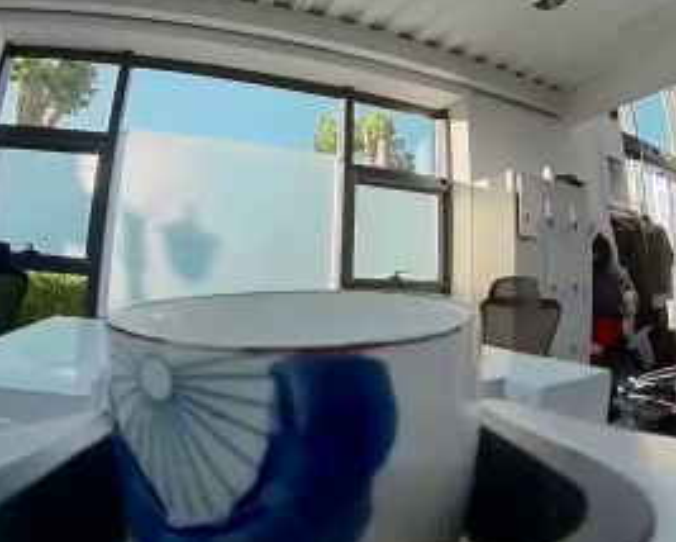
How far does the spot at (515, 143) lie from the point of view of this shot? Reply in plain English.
The depth is 3.02 m.

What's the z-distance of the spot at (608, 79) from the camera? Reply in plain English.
2.71 m.

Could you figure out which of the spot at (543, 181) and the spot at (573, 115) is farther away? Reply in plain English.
The spot at (573, 115) is deeper.

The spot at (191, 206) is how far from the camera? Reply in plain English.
It's roughly 2.38 m from the lens.

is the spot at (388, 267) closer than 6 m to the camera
Yes.

